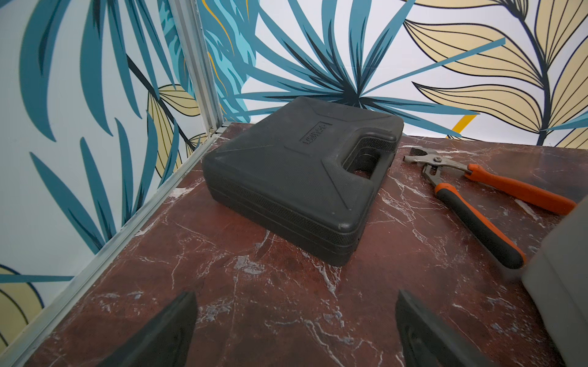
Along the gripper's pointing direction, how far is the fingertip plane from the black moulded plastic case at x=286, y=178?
12.4 centimetres
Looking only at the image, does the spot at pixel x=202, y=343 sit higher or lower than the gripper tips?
lower
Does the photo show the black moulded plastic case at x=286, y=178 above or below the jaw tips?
above
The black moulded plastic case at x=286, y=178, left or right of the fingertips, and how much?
left by 0.7 centimetres
